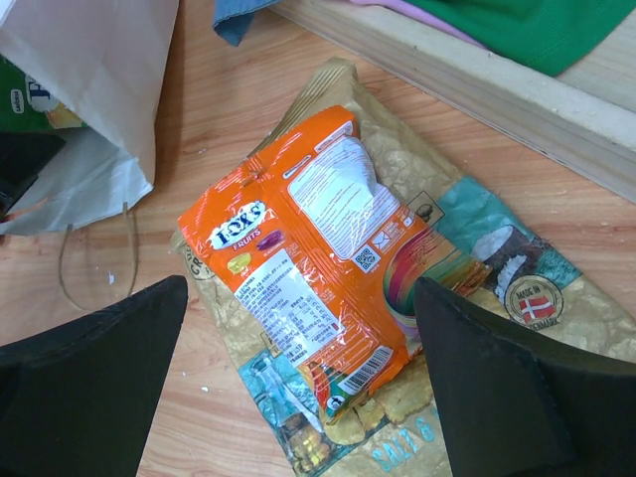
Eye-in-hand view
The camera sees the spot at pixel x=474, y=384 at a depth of 96 millimeters.
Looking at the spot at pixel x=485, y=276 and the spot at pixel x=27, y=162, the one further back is the spot at pixel x=27, y=162.
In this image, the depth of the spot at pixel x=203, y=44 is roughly 419 millimeters.
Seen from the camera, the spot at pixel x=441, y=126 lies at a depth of 273 millimeters.
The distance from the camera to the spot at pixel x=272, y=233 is 237 millimeters.
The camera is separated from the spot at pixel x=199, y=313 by 329 millimeters.
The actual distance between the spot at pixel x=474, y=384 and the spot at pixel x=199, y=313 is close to 273 millimeters.
